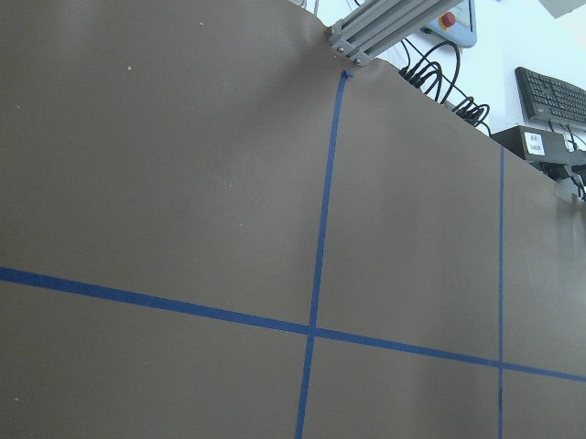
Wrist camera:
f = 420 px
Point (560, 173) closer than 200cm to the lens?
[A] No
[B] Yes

B

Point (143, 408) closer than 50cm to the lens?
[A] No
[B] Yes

B

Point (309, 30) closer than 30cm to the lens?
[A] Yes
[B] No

B

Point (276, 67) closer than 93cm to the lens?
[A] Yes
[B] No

A

